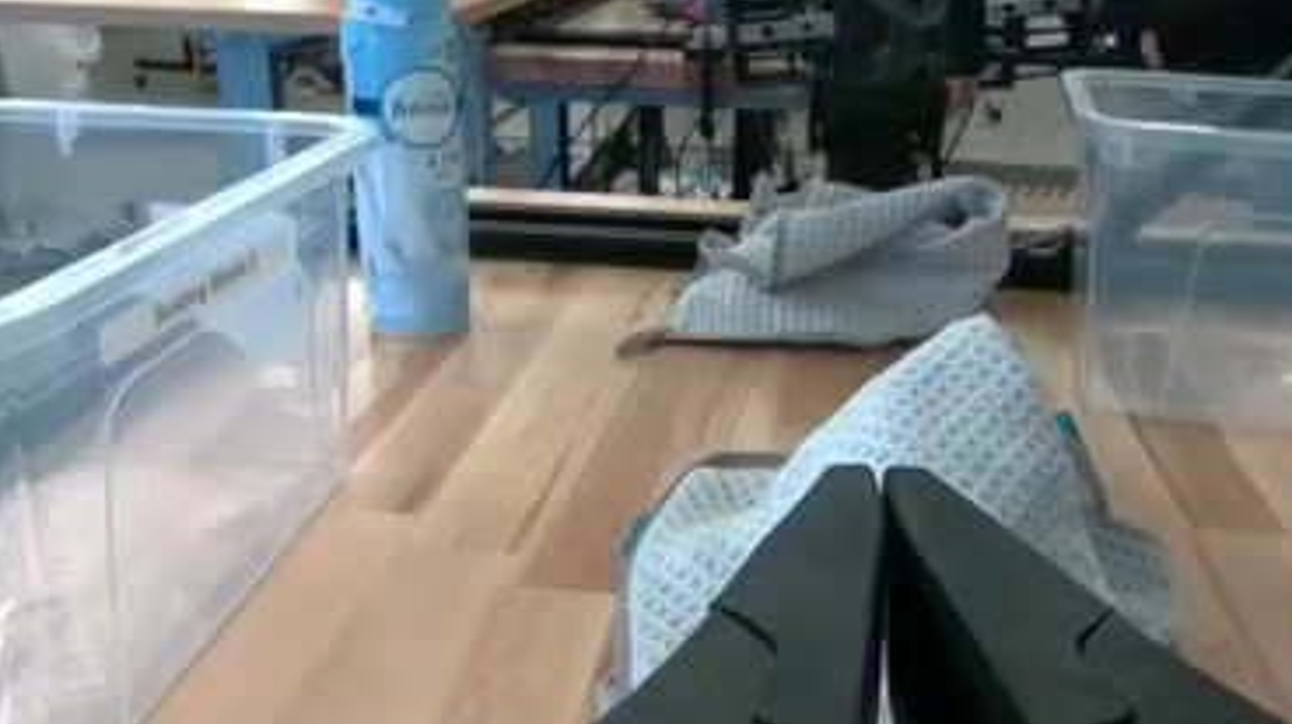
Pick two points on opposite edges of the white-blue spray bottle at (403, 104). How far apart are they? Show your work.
True size ≈ 5.7 cm
Edge pixels: (352, 109), (464, 100)
Apparent size = √((464 - 352)² + (109 - 100)²) = 112 px
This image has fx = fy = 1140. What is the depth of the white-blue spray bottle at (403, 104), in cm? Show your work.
Depth = focal length · true size / apparent size = 1140 · 5.7 / 112 = 58.0 cm
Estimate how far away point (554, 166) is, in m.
1.95
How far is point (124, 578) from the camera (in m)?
0.33
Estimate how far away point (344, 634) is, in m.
0.39
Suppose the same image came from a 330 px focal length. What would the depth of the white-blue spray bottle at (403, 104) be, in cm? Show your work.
Depth = focal length · true size / apparent size = 330 · 5.7 / 112 = 16.8 cm
